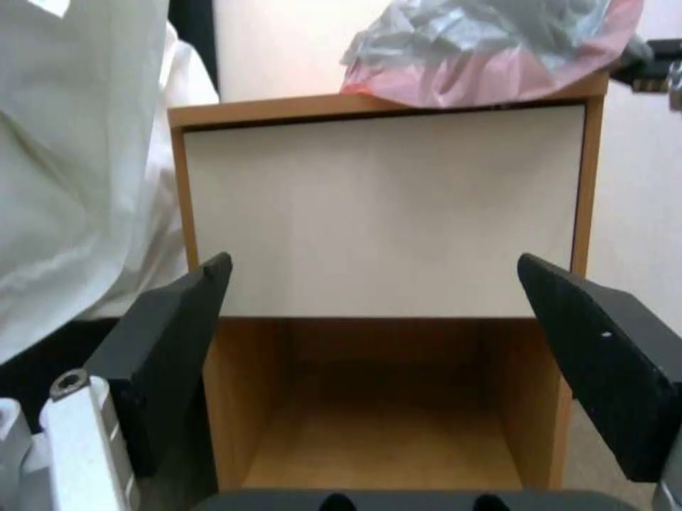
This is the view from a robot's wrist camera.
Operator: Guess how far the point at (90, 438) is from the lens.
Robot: 6.2 cm.
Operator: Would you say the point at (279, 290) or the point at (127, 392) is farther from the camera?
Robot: The point at (279, 290).
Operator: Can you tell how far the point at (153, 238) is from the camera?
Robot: 36.8 cm.
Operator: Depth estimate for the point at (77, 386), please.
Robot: 7.1 cm.
